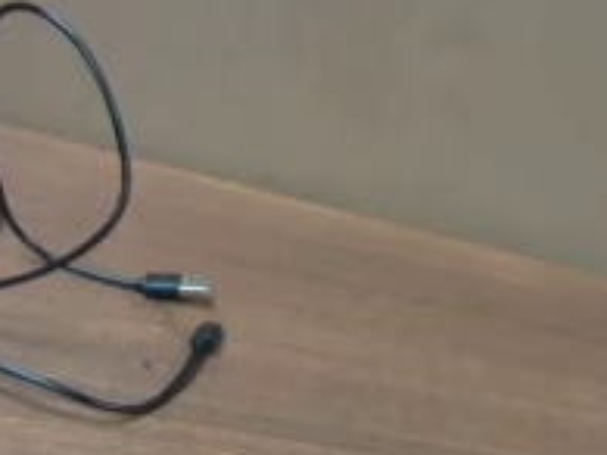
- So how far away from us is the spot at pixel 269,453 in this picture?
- 39.9 cm
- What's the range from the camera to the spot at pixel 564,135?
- 60.1 cm
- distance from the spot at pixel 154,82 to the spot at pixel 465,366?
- 25.6 cm
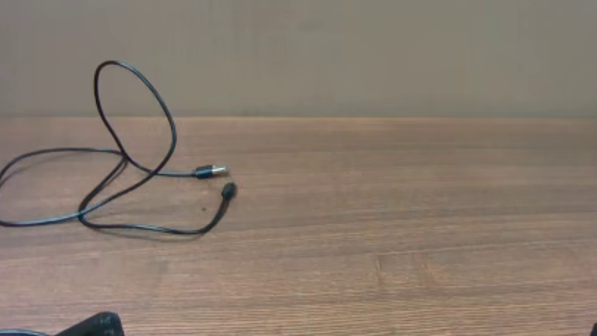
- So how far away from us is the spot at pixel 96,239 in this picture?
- 41.0 cm
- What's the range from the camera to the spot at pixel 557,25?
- 57.6 cm
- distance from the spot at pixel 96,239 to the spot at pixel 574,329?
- 37.1 cm
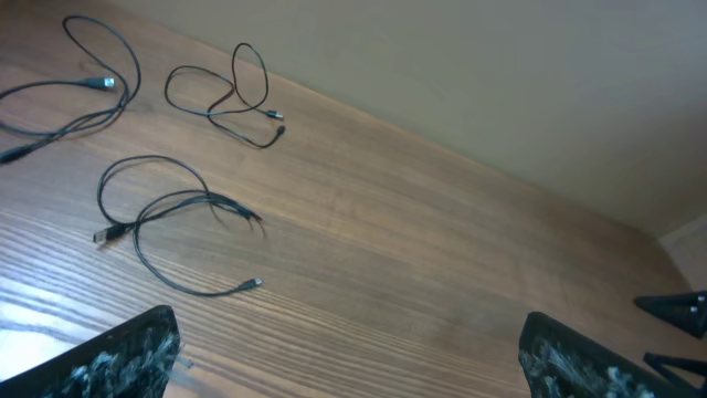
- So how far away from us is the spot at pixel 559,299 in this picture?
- 65.9 cm
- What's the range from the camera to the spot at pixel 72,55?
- 57.7 cm
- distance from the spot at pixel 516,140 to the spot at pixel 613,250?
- 36.0 cm
